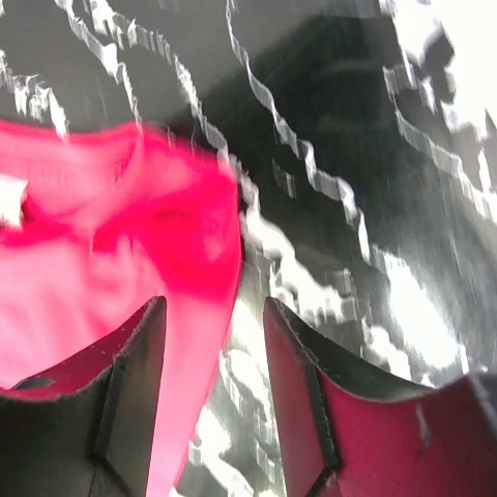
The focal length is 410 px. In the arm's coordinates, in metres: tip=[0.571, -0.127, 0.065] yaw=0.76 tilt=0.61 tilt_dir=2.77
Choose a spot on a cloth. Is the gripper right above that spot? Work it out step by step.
Cloth: pixel (129, 211)
Spot straight below the gripper: (244, 262)
Error right in the image ≈ -0.055 m
Error up in the image ≈ 0.023 m
Image right, in the arm's axes = (cos(yaw), sin(yaw)) = (cos(0.76), sin(0.76)) = (0.725, 0.689)
Image up, in the arm's axes = (-sin(yaw), cos(yaw)) = (-0.689, 0.725)
Move = error right × image right + error up × image up = -0.055 × (0.725, 0.689) + 0.023 × (-0.689, 0.725) = (-0.056, -0.021) m
Goal = tip + move = (0.571, -0.127) + (-0.056, -0.021) = (0.515, -0.148) m
Length of the move = √((-0.056)² + (-0.021)²) = 0.060 m
Lined up (within 0.02 m)? 0.060 ≥ 0.02, so no
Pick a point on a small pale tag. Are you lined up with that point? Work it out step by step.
Small pale tag: pixel (1, 194)
Spot straight below the gripper: (244, 262)
Error right in the image ≈ -0.130 m
Error up in the image ≈ 0.029 m
Image right, in the arm's axes = (cos(yaw), sin(yaw)) = (cos(0.76), sin(0.76)) = (0.725, 0.689)
Image up, in the arm's axes = (-sin(yaw), cos(yaw)) = (-0.689, 0.725)
Move = error right × image right + error up × image up = -0.130 × (0.725, 0.689) + 0.029 × (-0.689, 0.725) = (-0.114, -0.069) m
Goal = tip + move = (0.571, -0.127) + (-0.114, -0.069) = (0.457, -0.196) m
Length of the move = √((-0.114)² + (-0.069)²) = 0.133 m
Lined up (within 0.02 m)? 0.133 ≥ 0.02, so no
